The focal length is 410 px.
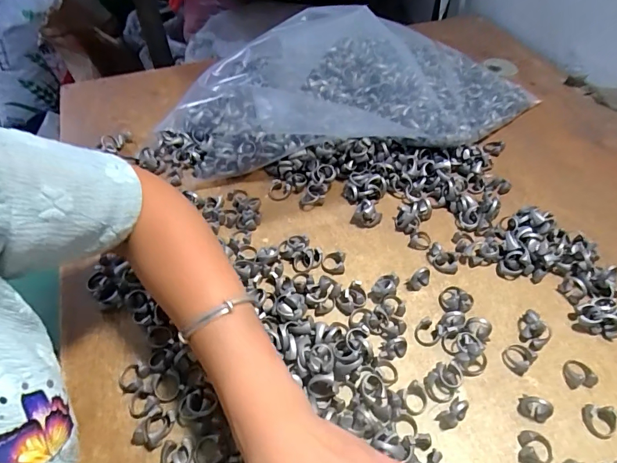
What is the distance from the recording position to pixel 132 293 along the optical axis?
0.40m

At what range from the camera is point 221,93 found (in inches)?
21.33

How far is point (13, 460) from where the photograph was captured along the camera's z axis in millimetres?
204

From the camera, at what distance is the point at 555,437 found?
12.98 inches

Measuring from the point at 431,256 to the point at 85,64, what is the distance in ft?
3.90

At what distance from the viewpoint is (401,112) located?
510 mm

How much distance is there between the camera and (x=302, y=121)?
20.68 inches

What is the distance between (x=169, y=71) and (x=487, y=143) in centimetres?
49.9

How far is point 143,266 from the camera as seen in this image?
0.31 m

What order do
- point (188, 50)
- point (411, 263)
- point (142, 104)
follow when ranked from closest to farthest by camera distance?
point (411, 263) < point (142, 104) < point (188, 50)

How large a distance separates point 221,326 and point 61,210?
128mm

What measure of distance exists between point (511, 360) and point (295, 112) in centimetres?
37.2

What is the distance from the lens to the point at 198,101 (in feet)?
1.75

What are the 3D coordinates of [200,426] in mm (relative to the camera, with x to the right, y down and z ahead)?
(-85, 154, 332)

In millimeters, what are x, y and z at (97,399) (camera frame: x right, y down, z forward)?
(-177, 141, 355)

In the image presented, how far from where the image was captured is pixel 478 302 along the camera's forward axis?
40.4 centimetres

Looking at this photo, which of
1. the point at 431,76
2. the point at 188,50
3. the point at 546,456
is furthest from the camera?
the point at 188,50

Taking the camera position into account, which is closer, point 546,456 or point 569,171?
point 546,456

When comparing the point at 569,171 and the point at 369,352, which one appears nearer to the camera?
the point at 369,352

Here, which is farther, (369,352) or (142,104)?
(142,104)

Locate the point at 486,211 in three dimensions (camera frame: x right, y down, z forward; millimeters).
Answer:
(207, -24, 468)

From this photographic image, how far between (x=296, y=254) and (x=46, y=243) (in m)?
0.23

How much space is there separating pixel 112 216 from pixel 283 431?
186mm
